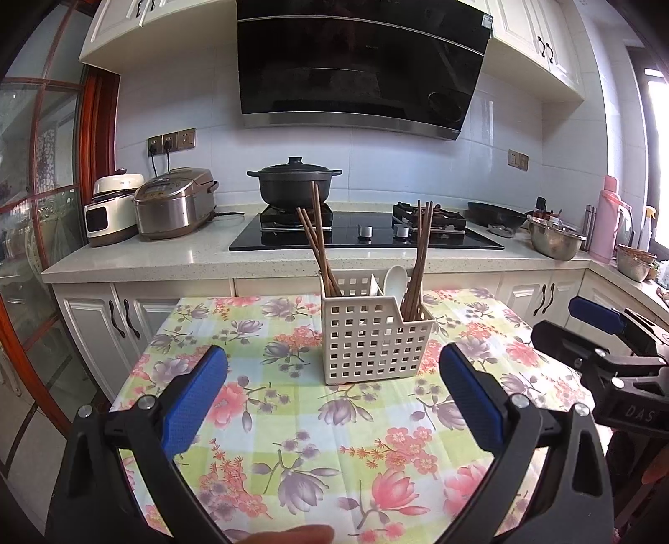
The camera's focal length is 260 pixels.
Query: Taking the kitchen counter at column 167, row 255 as the reference, how far behind it is the black pot at column 295, row 183 in depth? Measure in cm. No need to be exact. Say it as you would aloud.
Result: Twelve centimetres
Query: Which is closer: point column 282, row 364, the wok at column 495, row 214?
Result: Point column 282, row 364
Query: i need the depth for point column 407, row 158
Measure in cm. No need to be exact. Say it as you would aloud.
Result: One hundred four centimetres
